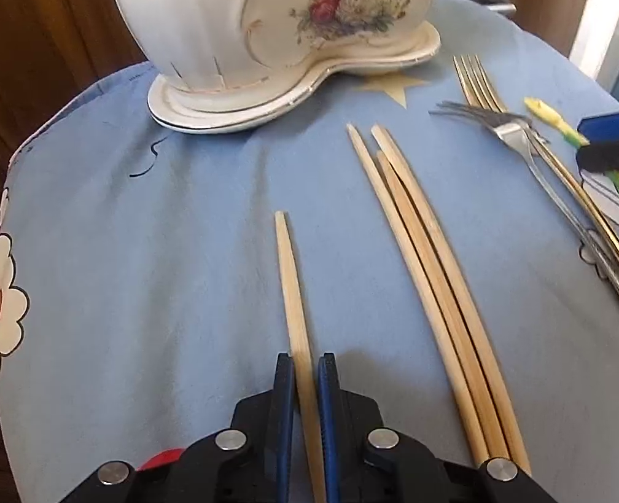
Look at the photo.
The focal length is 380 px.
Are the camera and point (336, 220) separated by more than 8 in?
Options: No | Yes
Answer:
No
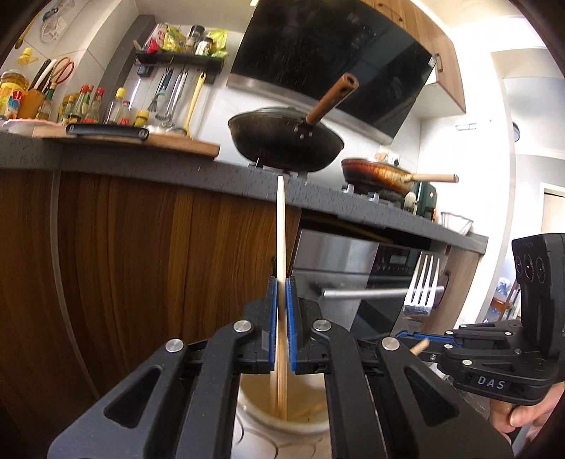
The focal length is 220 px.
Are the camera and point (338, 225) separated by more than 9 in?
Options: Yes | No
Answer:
Yes
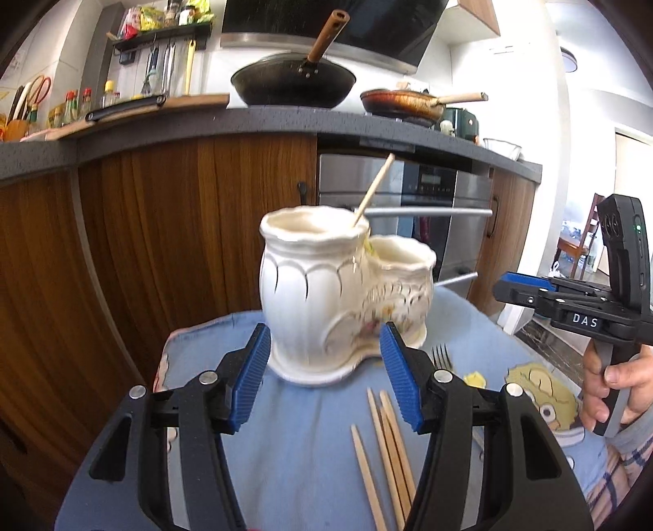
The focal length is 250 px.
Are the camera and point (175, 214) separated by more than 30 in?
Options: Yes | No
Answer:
No
